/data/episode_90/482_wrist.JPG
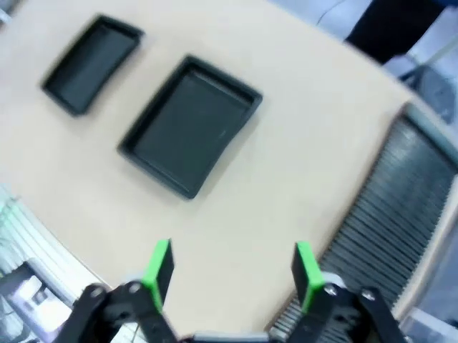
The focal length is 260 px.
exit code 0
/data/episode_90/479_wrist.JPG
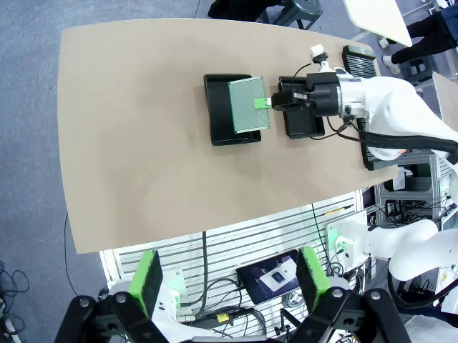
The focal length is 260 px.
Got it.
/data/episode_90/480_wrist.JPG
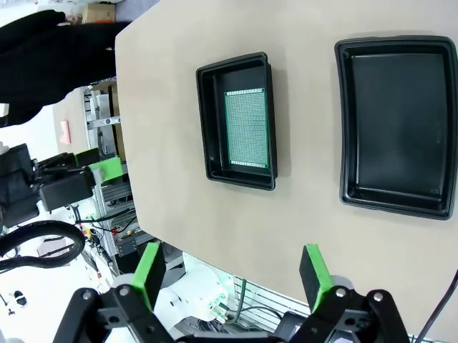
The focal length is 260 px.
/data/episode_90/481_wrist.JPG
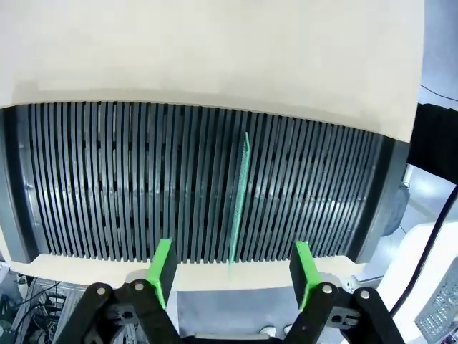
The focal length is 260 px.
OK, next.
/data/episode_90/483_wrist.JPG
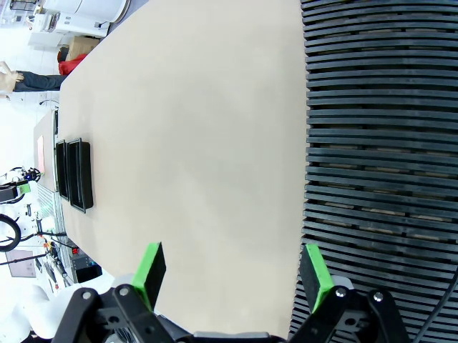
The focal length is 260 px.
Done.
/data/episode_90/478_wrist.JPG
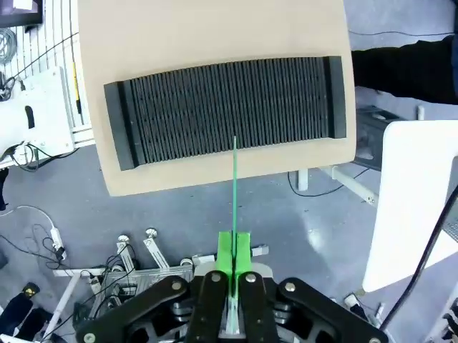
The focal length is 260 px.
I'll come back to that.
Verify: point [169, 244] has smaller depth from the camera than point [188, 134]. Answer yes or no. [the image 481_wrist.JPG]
yes
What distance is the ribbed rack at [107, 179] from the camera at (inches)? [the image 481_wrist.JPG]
9.3 inches
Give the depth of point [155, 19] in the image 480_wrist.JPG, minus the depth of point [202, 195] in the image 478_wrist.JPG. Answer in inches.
-42.3 inches
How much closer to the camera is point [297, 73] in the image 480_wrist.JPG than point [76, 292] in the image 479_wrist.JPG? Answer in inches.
36.4 inches
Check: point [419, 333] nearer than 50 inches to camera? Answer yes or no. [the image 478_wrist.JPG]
no
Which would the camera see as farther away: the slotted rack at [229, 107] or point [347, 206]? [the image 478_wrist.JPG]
point [347, 206]
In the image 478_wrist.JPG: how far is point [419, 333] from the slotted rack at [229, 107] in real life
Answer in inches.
167.9 inches
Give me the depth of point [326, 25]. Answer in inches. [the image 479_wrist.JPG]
80.0 inches
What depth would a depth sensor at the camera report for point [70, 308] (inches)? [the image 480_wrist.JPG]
3.1 inches
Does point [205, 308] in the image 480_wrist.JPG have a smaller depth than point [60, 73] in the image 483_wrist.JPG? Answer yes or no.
yes
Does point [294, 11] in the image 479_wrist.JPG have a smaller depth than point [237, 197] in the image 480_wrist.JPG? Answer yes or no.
no
